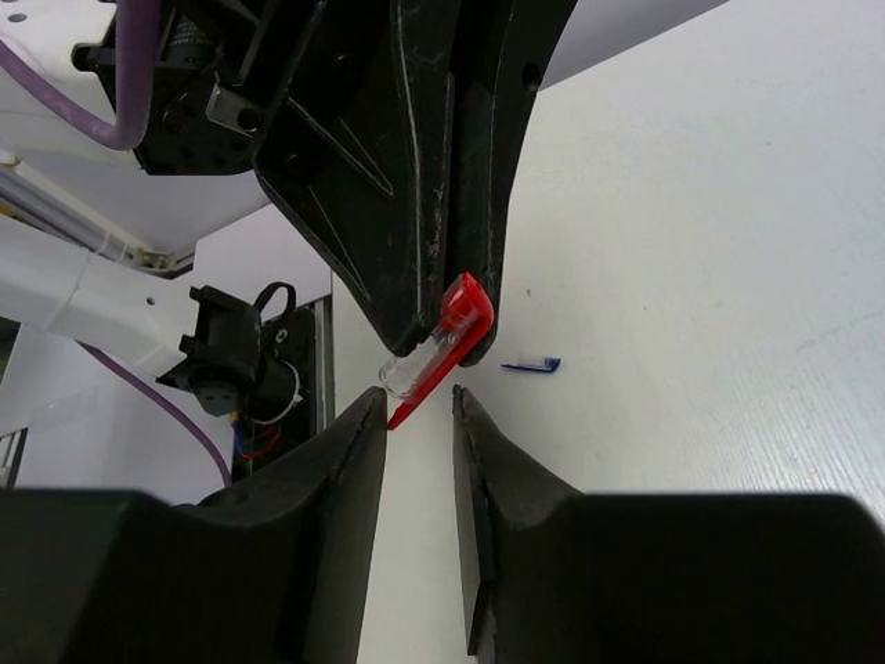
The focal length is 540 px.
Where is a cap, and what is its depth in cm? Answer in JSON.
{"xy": [444, 342], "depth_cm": 12.3}
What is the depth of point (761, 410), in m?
0.363
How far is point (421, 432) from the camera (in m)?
0.469
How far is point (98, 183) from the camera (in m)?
0.662
